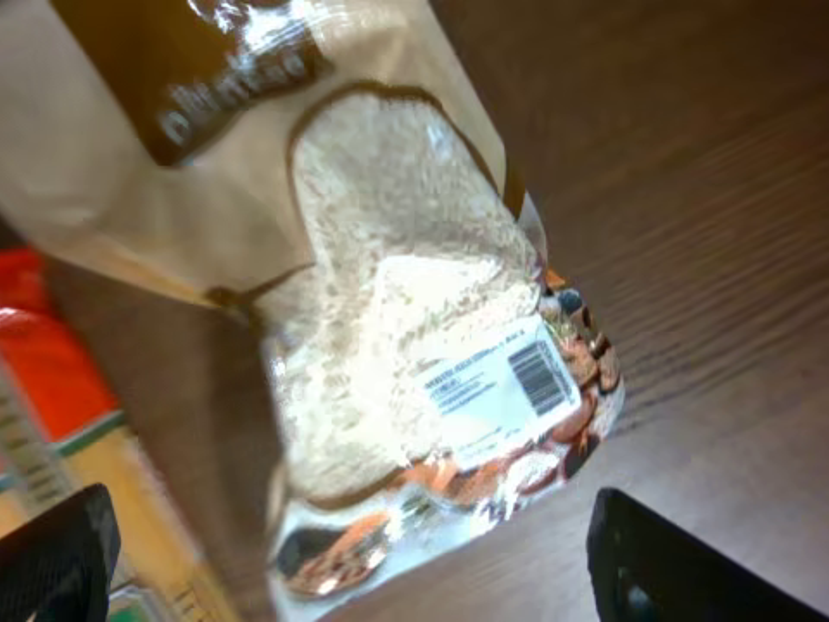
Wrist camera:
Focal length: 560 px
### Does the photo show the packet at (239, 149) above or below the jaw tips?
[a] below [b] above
b

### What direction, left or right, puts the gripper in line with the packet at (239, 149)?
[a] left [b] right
a

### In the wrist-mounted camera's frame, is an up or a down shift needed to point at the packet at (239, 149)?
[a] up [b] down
a

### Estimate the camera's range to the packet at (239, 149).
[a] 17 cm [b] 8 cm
a

